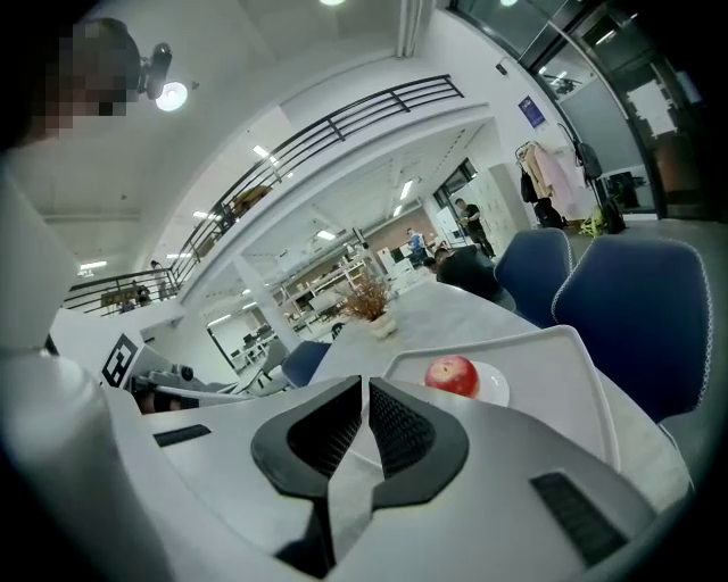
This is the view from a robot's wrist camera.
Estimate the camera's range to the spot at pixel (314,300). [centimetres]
Around 283.6 centimetres

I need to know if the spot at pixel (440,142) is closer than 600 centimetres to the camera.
Yes

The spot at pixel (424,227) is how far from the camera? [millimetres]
Around 5354 millimetres

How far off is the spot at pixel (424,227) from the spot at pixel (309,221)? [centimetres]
Around 369.9 centimetres

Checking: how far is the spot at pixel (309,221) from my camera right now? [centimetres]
Around 366.7 centimetres

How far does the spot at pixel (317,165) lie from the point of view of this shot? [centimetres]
Around 216.5 centimetres

